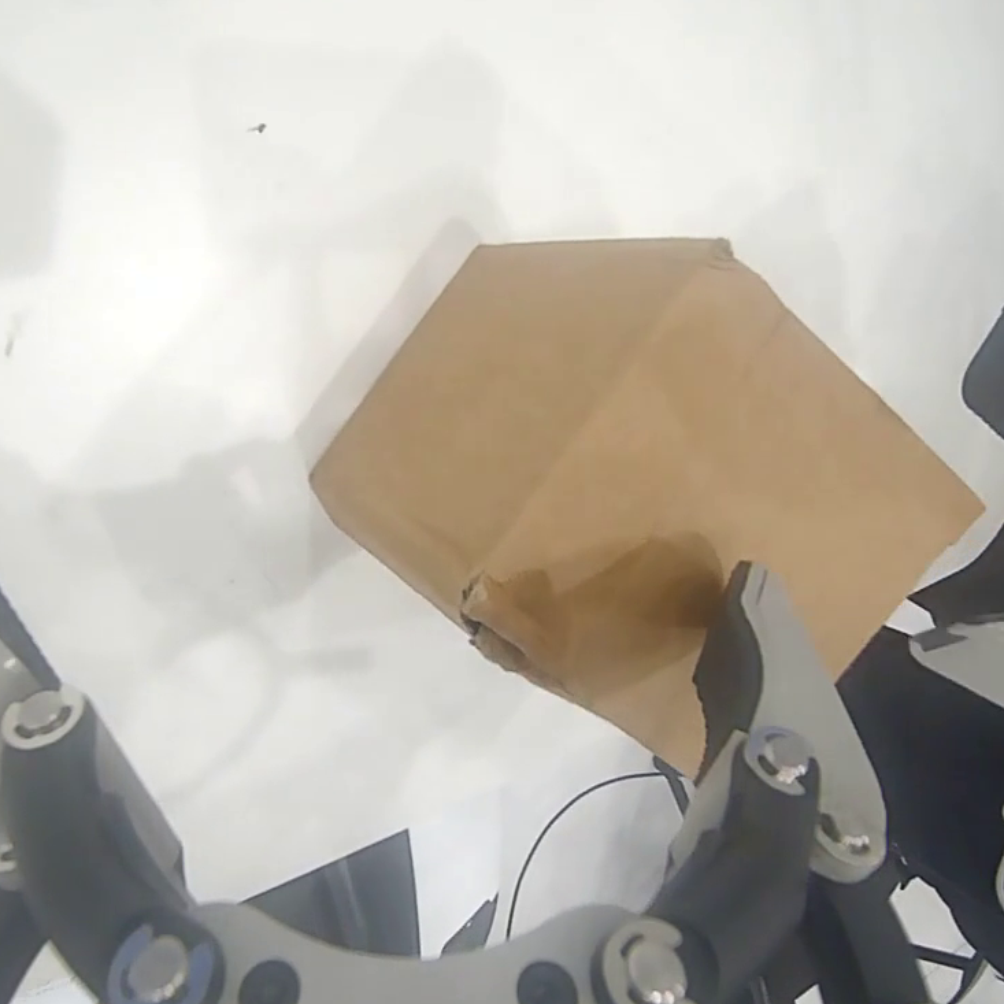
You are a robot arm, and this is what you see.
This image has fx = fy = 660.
- the cardboard span across: 81 millimetres
- lens-to-cardboard distance: 109 millimetres
- the cardboard size along longest axis: 125 millimetres
